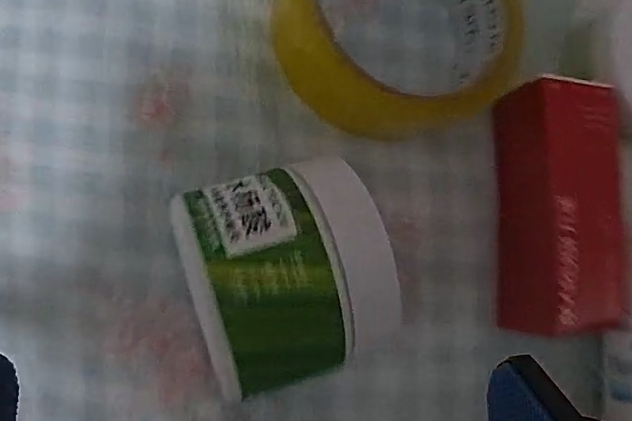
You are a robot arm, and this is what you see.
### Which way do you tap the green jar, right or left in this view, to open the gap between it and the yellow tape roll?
left

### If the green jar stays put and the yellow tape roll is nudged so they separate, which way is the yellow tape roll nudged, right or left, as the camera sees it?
right

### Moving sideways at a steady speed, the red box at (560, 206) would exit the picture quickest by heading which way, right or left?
right

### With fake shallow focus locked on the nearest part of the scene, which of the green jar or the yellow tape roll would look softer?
the yellow tape roll

